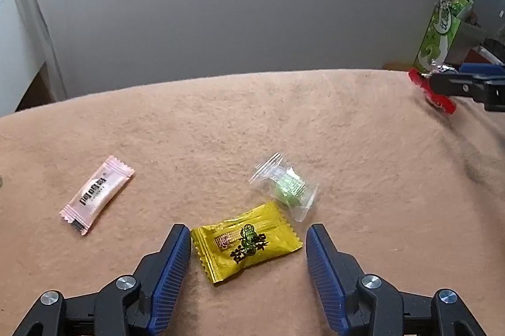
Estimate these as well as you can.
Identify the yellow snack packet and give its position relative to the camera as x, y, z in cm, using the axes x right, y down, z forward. (-0.4, 3.7, 11.9)
